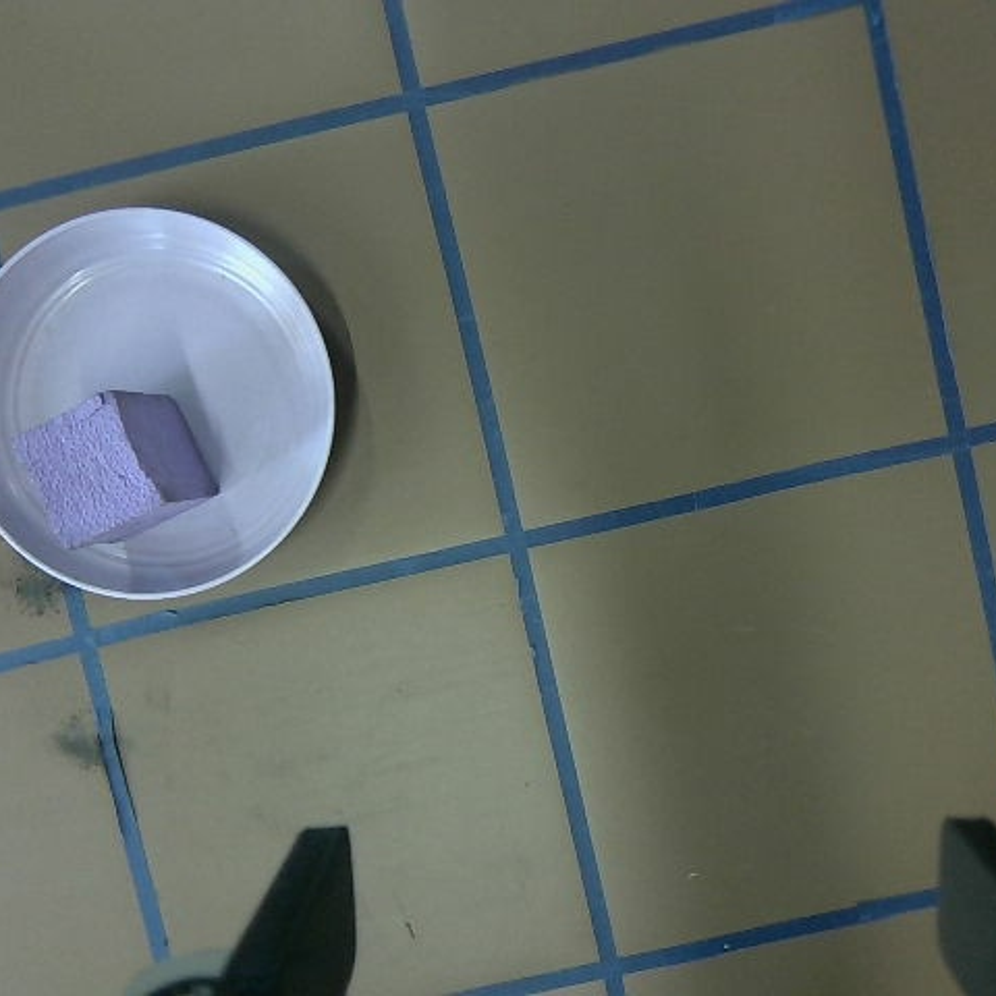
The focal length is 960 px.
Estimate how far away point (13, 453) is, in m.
0.50
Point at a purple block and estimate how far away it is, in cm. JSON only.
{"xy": [117, 465], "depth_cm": 44.4}
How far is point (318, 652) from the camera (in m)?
0.52
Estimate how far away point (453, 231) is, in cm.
50.6
